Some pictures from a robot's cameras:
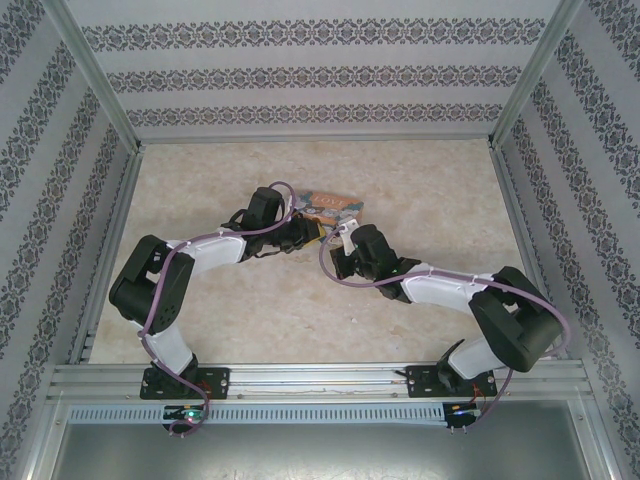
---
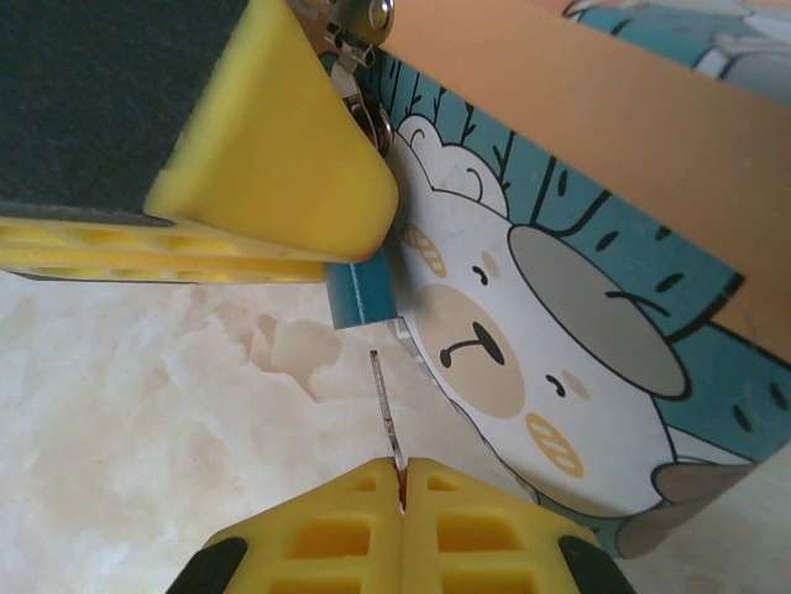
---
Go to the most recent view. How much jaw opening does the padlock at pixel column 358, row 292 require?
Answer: 0.5 in
